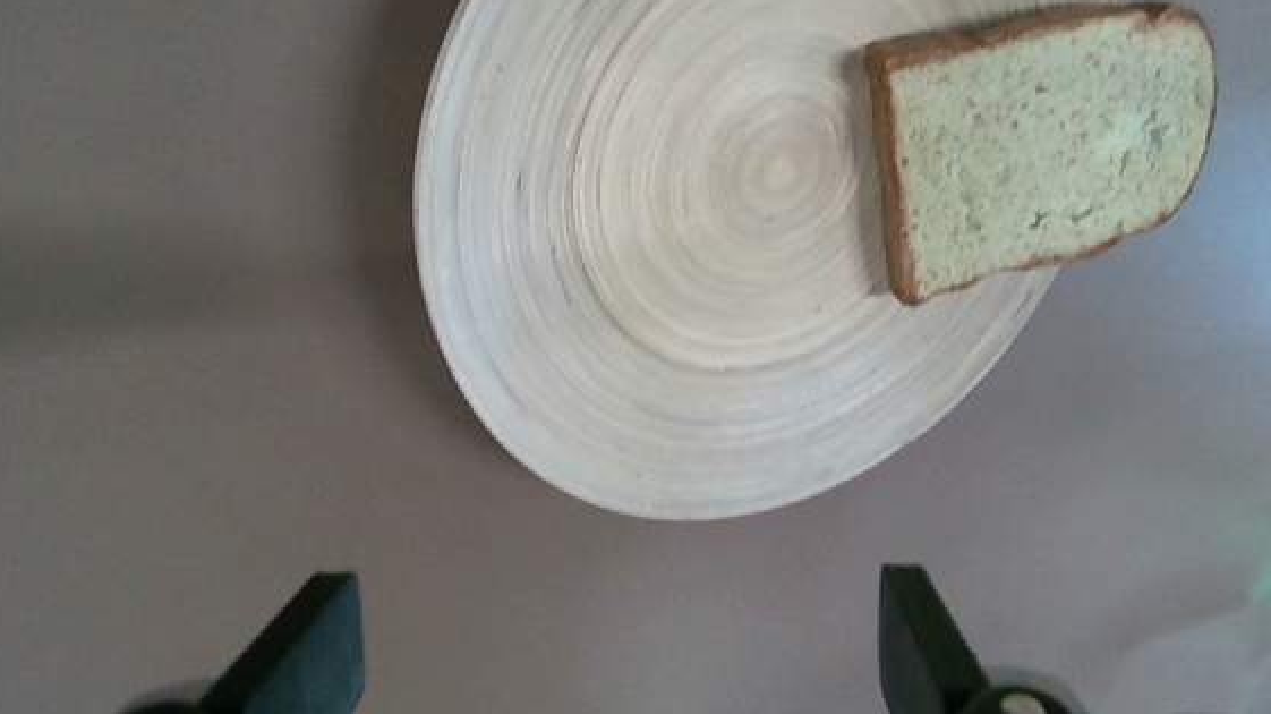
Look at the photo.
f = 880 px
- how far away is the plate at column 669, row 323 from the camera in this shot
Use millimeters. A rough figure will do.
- It's about 355mm away.
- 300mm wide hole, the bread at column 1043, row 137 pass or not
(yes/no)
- yes
